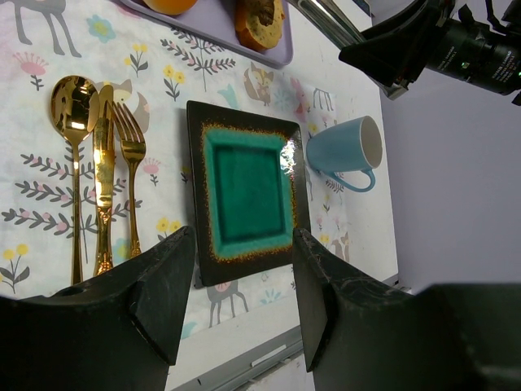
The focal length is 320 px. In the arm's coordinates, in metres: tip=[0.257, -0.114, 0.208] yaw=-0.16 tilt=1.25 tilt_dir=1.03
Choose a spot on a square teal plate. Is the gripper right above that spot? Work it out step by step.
Square teal plate: at (250, 195)
Going straight down, the gripper lands at: (84, 245)
Offset right in the image ≈ 0.196 m
Offset up in the image ≈ 0.074 m
Image right, in the arm's axes = (cos(yaw), sin(yaw)) = (cos(-0.16), sin(-0.16)) = (0.987, -0.159)
Image up, in the arm's axes = (-sin(yaw), cos(yaw)) = (0.159, 0.987)
Move = offset right × image right + offset up × image up = 0.196 × (0.987, -0.159) + 0.074 × (0.159, 0.987) = (0.205, 0.042) m
Target = tip + move = (0.257, -0.114) + (0.205, 0.042) = (0.462, -0.072) m
Length of the move = √(0.205² + 0.042²) = 0.209 m
Lined up (within 0.02 m)? 0.209 ≥ 0.02, so no
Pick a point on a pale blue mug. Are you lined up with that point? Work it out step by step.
Pale blue mug: at (350, 146)
Going straight down, the gripper lands at: (84, 245)
Offset right in the image ≈ 0.327 m
Offset up in the image ≈ 0.159 m
Image right, in the arm's axes = (cos(yaw), sin(yaw)) = (cos(-0.16), sin(-0.16)) = (0.987, -0.159)
Image up, in the arm's axes = (-sin(yaw), cos(yaw)) = (0.159, 0.987)
Move = offset right × image right + offset up × image up = 0.327 × (0.987, -0.159) + 0.159 × (0.159, 0.987) = (0.348, 0.105) m
Target = tip + move = (0.257, -0.114) + (0.348, 0.105) = (0.605, -0.009) m
Length of the move = √(0.348² + 0.105²) = 0.363 m
Lined up (within 0.02 m)? 0.363 ≥ 0.02, so no
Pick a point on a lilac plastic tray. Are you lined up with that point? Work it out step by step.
Lilac plastic tray: at (210, 19)
Going straight down, the gripper lands at: (84, 245)
Offset right in the image ≈ 0.118 m
Offset up in the image ≈ 0.294 m
Image right, in the arm's axes = (cos(yaw), sin(yaw)) = (cos(-0.16), sin(-0.16)) = (0.987, -0.159)
Image up, in the arm's axes = (-sin(yaw), cos(yaw)) = (0.159, 0.987)
Move = offset right × image right + offset up × image up = 0.118 × (0.987, -0.159) + 0.294 × (0.159, 0.987) = (0.163, 0.271) m
Target = tip + move = (0.257, -0.114) + (0.163, 0.271) = (0.420, 0.157) m
Length of the move = √(0.163² + 0.271²) = 0.316 m
Lined up (within 0.02 m)? 0.316 ≥ 0.02, so no
